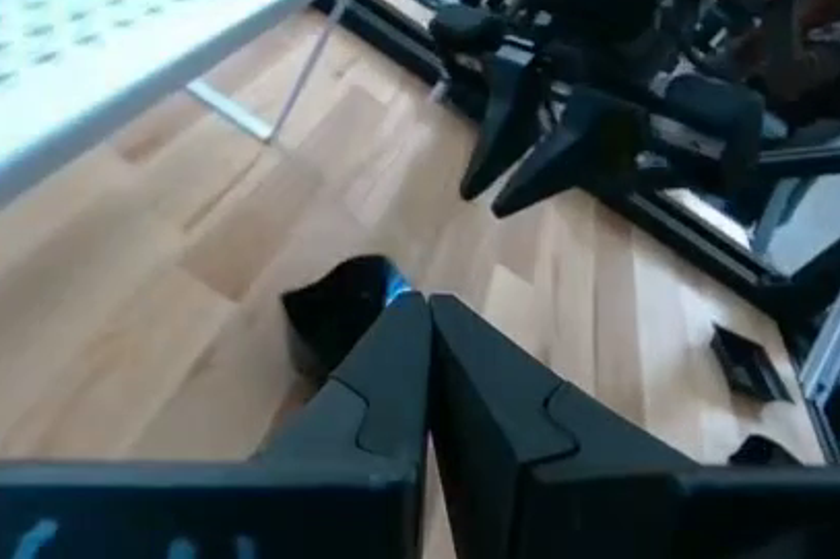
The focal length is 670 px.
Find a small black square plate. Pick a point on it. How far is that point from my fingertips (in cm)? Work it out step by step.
Where the fingertips would meet: pixel (436, 331), depth ≈ 11.0 cm
Small black square plate: pixel (744, 359), depth ≈ 55.4 cm
Ahead = object depth − fingertip depth = 55.4 − 11.0 = 44.4 cm
Right of the fingertips ≈ 29.9 cm
Down from the fingertips ≈ 10.2 cm
Distance = √(ahead² + right² + down²) = √(44.4² + 29.9² + 10.2²) = 54.5 cm
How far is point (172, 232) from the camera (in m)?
0.35
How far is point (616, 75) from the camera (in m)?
0.33
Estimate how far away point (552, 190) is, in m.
0.34
